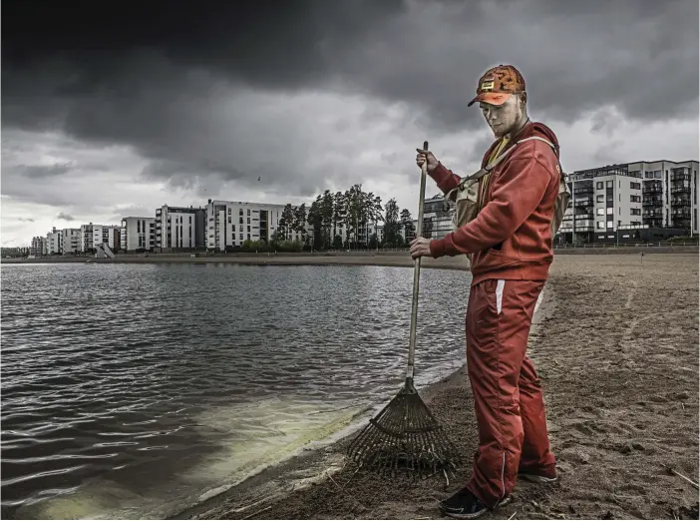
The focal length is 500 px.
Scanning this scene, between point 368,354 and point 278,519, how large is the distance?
7.90 meters

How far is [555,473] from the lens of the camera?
389 centimetres

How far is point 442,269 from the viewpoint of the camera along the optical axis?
205 feet

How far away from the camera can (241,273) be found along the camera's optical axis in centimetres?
6191

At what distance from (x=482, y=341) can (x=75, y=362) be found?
11.0 meters

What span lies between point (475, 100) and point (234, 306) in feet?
70.4

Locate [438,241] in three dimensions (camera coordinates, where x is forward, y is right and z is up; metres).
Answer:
(3.52, 0.62, 0.14)

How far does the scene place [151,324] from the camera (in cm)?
1802

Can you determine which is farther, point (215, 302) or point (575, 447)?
point (215, 302)

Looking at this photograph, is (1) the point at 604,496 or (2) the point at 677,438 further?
(2) the point at 677,438

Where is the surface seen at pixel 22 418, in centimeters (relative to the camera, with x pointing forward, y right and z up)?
(730, -474, -229)

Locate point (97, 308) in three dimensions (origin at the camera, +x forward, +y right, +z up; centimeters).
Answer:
(2402, -1203, -230)

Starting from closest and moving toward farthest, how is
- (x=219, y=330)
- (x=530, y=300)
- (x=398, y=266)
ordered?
1. (x=530, y=300)
2. (x=219, y=330)
3. (x=398, y=266)

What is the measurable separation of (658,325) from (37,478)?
39.0 ft

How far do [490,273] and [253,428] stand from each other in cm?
447

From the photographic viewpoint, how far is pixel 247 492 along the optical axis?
4449 mm

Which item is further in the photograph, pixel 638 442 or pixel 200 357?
pixel 200 357

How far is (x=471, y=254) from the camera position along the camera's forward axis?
353cm

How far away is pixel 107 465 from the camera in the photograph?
18.1ft

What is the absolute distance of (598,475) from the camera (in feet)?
13.0

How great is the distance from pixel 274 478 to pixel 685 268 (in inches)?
1421

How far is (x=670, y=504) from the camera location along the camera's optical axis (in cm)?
345

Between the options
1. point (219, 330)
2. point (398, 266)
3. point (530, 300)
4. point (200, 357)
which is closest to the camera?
point (530, 300)
